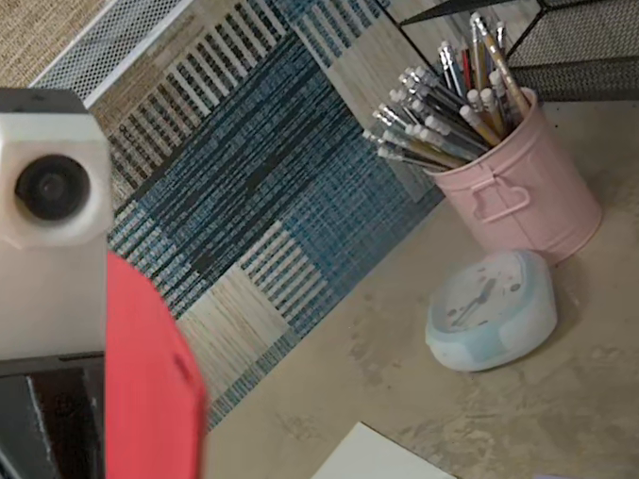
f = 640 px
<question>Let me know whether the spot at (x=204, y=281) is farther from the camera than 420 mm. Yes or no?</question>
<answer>yes</answer>
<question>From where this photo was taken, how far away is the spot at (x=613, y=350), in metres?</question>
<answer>0.502 m</answer>
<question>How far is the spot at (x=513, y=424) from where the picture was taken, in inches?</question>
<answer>19.6 in</answer>
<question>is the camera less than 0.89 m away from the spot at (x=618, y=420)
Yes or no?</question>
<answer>yes</answer>
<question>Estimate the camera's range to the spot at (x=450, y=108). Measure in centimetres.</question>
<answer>57.6 cm</answer>
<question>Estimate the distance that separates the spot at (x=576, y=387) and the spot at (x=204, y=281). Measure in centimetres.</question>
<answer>41.1 cm</answer>
